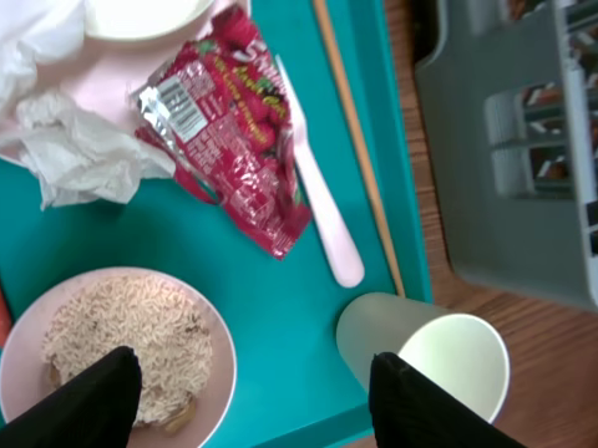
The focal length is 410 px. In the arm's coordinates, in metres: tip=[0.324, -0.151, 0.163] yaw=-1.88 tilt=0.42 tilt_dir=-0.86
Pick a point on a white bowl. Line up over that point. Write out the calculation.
White bowl: at (24, 386)
Going straight down, the gripper lands at: (195, 252)
Error right in the picture ≈ -0.093 m
Error up in the picture ≈ -0.066 m
Picture right, in the arm's axes = (cos(yaw), sin(yaw)) = (cos(-1.88), sin(-1.88)) = (-0.304, -0.953)
Picture up, in the arm's axes = (-sin(yaw), cos(yaw)) = (0.953, -0.304)
Move = error right × picture right + error up × picture up = -0.093 × (-0.304, -0.953) + (-0.066) × (0.953, -0.304) = (-0.035, 0.109) m
Goal = tip + move = (0.324, -0.151) + (-0.035, 0.109) = (0.289, -0.042) m
Length of the move = √((-0.035)² + 0.109²) = 0.114 m
Already lined up (within 0.02 m)? 0.114 ≥ 0.02, so no
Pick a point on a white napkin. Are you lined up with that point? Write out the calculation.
White napkin: at (87, 161)
Going straight down, the gripper lands at: (195, 252)
Error right in the picture ≈ -0.053 m
Error up in the picture ≈ 0.053 m
Picture right, in the arm's axes = (cos(yaw), sin(yaw)) = (cos(-1.88), sin(-1.88)) = (-0.304, -0.953)
Picture up, in the arm's axes = (-sin(yaw), cos(yaw)) = (0.953, -0.304)
Move = error right × picture right + error up × picture up = -0.053 × (-0.304, -0.953) + 0.053 × (0.953, -0.304) = (0.067, 0.034) m
Goal = tip + move = (0.324, -0.151) + (0.067, 0.034) = (0.391, -0.117) m
Length of the move = √(0.067² + 0.034²) = 0.075 m
Lined up (within 0.02 m)? 0.075 ≥ 0.02, so no
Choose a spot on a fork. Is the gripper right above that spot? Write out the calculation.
Fork: at (345, 261)
Going straight down, the gripper lands at: (195, 252)
Error right in the picture ≈ 0.101 m
Error up in the picture ≈ -0.009 m
Picture right, in the arm's axes = (cos(yaw), sin(yaw)) = (cos(-1.88), sin(-1.88)) = (-0.304, -0.953)
Picture up, in the arm's axes = (-sin(yaw), cos(yaw)) = (0.953, -0.304)
Move = error right × picture right + error up × picture up = 0.101 × (-0.304, -0.953) + (-0.009) × (0.953, -0.304) = (-0.039, -0.094) m
Goal = tip + move = (0.324, -0.151) + (-0.039, -0.094) = (0.285, -0.245) m
Length of the move = √((-0.039)² + (-0.094)²) = 0.102 m
Lined up (within 0.02 m)? 0.102 ≥ 0.02, so no
